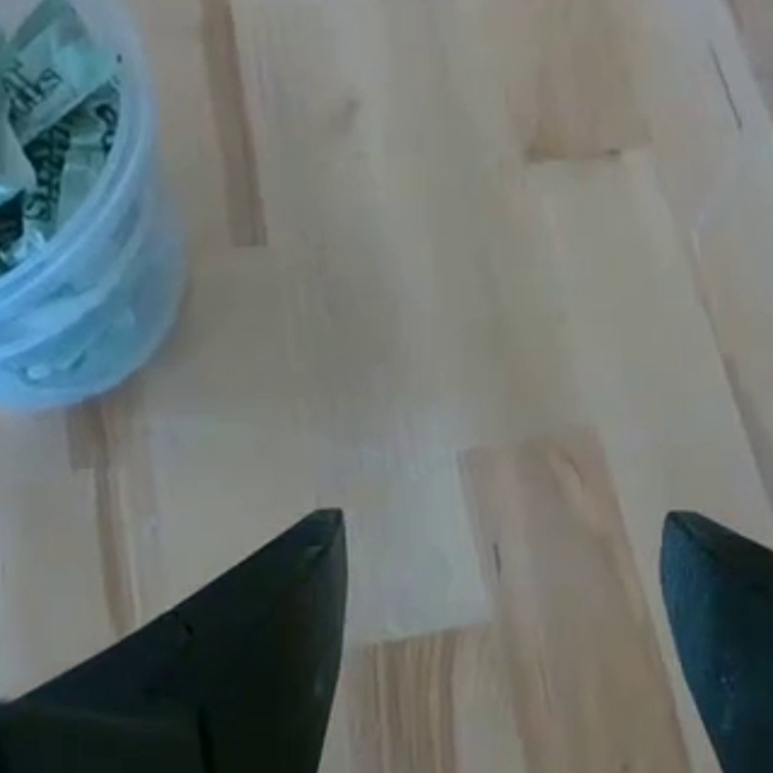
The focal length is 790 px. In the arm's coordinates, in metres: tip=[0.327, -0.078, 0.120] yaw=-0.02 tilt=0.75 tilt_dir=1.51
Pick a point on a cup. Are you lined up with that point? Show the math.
Cup: at (44, 317)
Spot straight below the gripper: (461, 639)
Offset right in the picture ≈ -0.093 m
Offset up in the picture ≈ 0.057 m
Picture right, in the arm's axes = (cos(yaw), sin(yaw)) = (cos(-0.02), sin(-0.02)) = (1.000, -0.020)
Picture up, in the arm's axes = (-sin(yaw), cos(yaw)) = (0.020, 1.000)
Move = offset right × picture right + offset up × picture up = -0.093 × (1.000, -0.020) + 0.057 × (0.020, 1.000) = (-0.092, 0.059) m
Target = tip + move = (0.327, -0.078) + (-0.092, 0.059) = (0.235, -0.019) m
Length of the move = √((-0.092)² + 0.059²) = 0.109 m
Lined up (within 0.02 m)? 0.109 ≥ 0.02, so no
